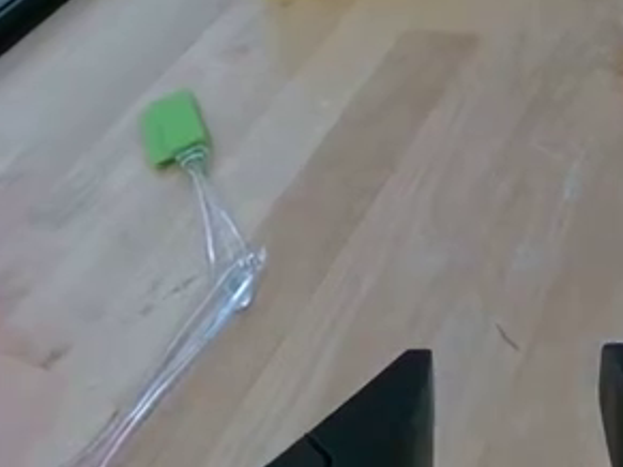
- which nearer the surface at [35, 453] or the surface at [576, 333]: The surface at [576, 333]
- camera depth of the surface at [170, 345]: 30.4 centimeters
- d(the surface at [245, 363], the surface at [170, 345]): 3.8 centimeters
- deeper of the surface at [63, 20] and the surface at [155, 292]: The surface at [63, 20]
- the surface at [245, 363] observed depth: 28.4 centimeters
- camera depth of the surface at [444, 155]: 32.3 centimeters
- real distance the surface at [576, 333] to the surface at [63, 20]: 47.1 centimeters
